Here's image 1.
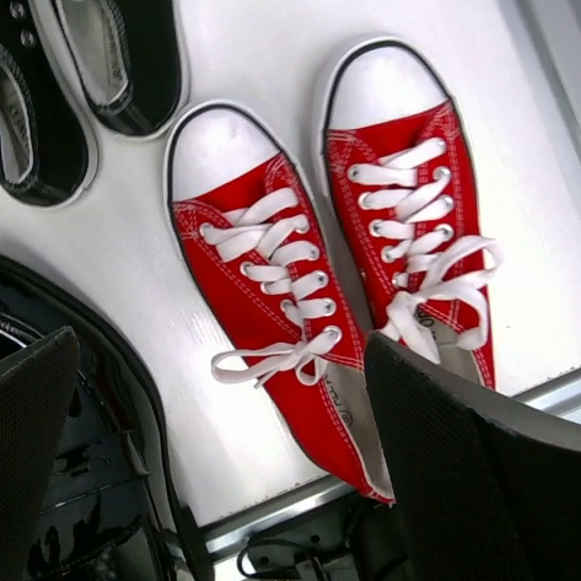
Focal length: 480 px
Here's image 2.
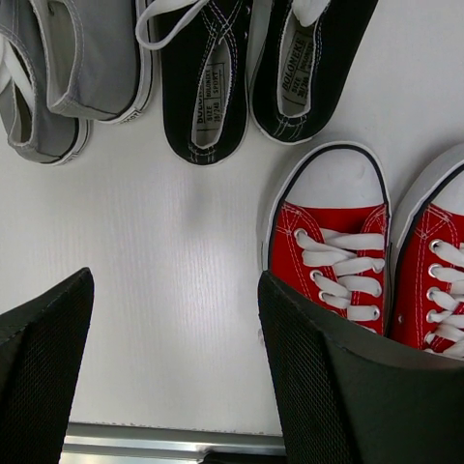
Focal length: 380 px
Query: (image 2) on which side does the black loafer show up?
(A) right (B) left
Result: (A) right
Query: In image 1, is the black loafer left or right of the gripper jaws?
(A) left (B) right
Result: (A) left
